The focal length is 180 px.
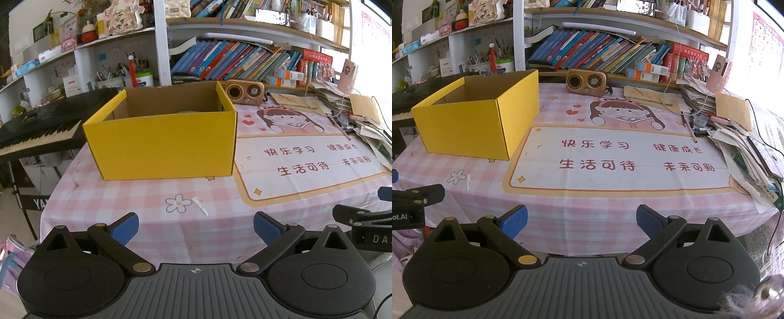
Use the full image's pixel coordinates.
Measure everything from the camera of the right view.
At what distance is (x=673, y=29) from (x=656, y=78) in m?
0.244

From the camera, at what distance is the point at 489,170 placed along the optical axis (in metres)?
0.293

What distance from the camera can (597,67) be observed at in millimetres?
731

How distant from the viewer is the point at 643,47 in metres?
0.654

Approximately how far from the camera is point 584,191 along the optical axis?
0.272 m

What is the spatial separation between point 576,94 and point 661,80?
415 millimetres

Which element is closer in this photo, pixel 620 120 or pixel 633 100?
pixel 620 120

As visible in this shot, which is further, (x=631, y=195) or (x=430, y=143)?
(x=430, y=143)

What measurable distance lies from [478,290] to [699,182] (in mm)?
361

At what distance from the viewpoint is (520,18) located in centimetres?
51.7

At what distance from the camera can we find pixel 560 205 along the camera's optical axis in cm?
25.2

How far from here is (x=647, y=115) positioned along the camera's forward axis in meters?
0.502

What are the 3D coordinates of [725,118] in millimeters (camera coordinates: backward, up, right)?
(-479, 157, 508)

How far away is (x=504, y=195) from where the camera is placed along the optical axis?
256 millimetres

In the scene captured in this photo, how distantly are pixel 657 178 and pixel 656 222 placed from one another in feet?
0.739

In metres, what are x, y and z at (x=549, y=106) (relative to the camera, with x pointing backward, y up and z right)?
(-0.502, 0.162, -0.088)

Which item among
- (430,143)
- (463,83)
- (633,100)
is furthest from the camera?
(633,100)
